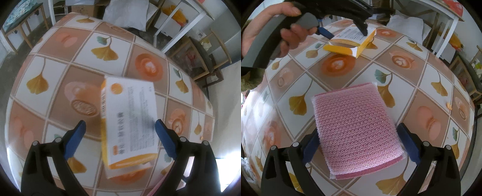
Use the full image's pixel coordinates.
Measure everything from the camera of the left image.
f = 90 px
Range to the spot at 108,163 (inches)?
3.5
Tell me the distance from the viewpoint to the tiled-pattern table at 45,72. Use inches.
4.6
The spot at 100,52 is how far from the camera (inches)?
6.2
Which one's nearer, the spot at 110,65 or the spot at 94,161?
spot at 94,161
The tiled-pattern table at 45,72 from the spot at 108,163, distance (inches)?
6.7
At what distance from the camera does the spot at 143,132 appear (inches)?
4.2
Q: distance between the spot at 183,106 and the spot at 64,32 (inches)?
12.8
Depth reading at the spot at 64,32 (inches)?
5.8
